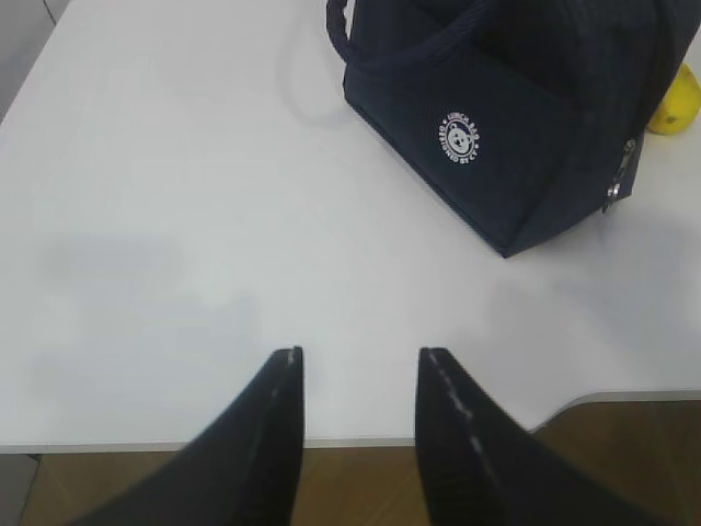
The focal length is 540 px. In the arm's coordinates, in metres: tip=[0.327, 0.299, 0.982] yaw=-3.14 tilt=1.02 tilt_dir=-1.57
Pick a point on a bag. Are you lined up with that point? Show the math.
Bag: at (515, 122)
Spot straight below the gripper: below the image
Gap right in the image ≈ 0.084 m
Gap up in the image ≈ 0.185 m
Image right, in the arm's axes = (cos(yaw), sin(yaw)) = (cos(-3.14), sin(-3.14)) = (-1.000, -0.002)
Image up, in the arm's axes = (-sin(yaw), cos(yaw)) = (0.002, -1.000)
Move = gap right × image right + gap up × image up = 0.084 × (-1.000, -0.002) + 0.185 × (0.002, -1.000) = (-0.084, -0.185) m
Goal = tip + move = (0.327, 0.299) + (-0.084, -0.185) = (0.243, 0.114) m
Length of the move = √((-0.084)² + (-0.185)²) = 0.203 m
Lined up (within 0.02 m)? 0.203 ≥ 0.02, so no
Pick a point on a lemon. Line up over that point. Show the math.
Lemon: at (678, 104)
Spot straight below the gripper: below the image
Gap right in the image ≈ 0.232 m
Gap up in the image ≈ 0.277 m
Image right, in the arm's axes = (cos(yaw), sin(yaw)) = (cos(-3.14), sin(-3.14)) = (-1.000, -0.002)
Image up, in the arm's axes = (-sin(yaw), cos(yaw)) = (0.002, -1.000)
Move = gap right × image right + gap up × image up = 0.232 × (-1.000, -0.002) + 0.277 × (0.002, -1.000) = (-0.231, -0.277) m
Goal = tip + move = (0.327, 0.299) + (-0.231, -0.277) = (0.096, 0.022) m
Length of the move = √((-0.231)² + (-0.277)²) = 0.361 m
Lined up to begin with (within 0.02 m)? 0.361 ≥ 0.02, so no
